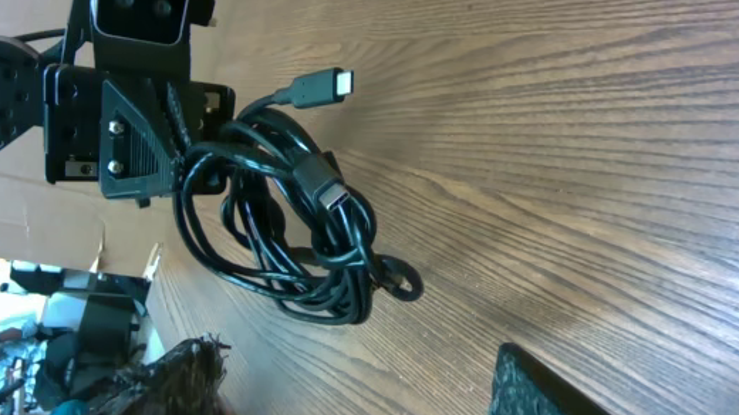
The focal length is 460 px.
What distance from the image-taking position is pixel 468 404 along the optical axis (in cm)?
31.7

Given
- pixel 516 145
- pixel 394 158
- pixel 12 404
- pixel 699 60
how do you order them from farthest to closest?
1. pixel 12 404
2. pixel 394 158
3. pixel 516 145
4. pixel 699 60

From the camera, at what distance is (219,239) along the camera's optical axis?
0.713 metres

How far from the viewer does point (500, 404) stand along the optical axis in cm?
9.3

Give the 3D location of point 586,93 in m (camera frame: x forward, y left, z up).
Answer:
(0.296, -0.139, 0.074)

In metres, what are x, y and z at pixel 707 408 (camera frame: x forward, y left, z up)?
(0.219, -0.157, -0.093)

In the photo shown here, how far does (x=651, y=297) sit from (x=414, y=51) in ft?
0.975

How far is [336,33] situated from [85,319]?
3.704 metres

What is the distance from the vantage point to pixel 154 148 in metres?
0.209

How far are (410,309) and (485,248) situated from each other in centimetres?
8.5

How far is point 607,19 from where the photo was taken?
29.5 cm

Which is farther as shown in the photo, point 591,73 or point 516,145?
point 516,145

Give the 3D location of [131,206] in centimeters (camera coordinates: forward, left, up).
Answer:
(89.4, 46.9, 0.2)

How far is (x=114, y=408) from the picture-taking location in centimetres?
6.4

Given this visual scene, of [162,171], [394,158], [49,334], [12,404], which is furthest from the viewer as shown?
[49,334]

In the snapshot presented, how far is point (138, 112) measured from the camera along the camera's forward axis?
21.3 centimetres

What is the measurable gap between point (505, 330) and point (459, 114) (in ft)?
0.568

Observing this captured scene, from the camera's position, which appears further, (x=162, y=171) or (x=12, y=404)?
(x=12, y=404)

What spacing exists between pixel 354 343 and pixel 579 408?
36.7 cm

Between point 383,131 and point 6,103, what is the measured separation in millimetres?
296

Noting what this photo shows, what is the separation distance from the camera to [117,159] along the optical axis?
0.236m

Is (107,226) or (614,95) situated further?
(107,226)

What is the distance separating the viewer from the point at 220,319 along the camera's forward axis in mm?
649
